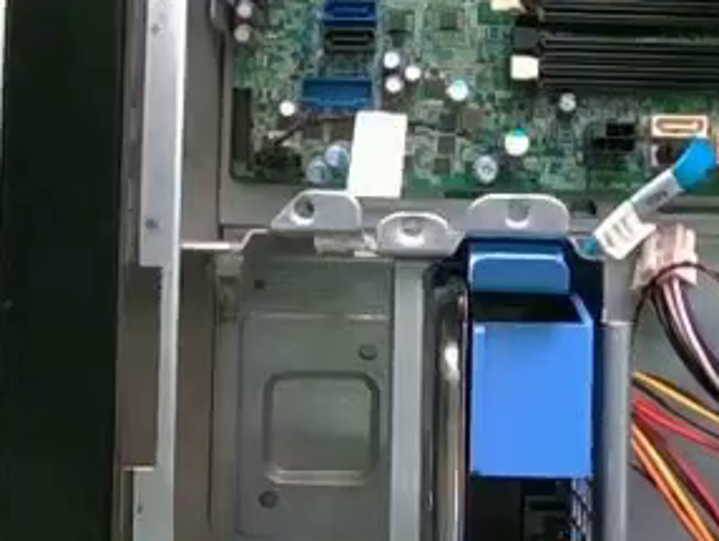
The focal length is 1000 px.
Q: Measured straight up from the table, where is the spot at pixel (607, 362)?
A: 14.6cm
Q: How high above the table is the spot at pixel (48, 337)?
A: 17.5cm
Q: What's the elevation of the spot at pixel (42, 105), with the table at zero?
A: 17.4cm
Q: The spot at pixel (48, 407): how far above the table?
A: 17.5cm
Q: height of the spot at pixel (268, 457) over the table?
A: 0.0cm
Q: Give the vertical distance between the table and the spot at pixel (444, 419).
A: 15.0cm
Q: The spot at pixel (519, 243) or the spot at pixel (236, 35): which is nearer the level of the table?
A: the spot at pixel (236, 35)
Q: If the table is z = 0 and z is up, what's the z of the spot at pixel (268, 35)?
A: 1.5cm
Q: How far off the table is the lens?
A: 33.0cm
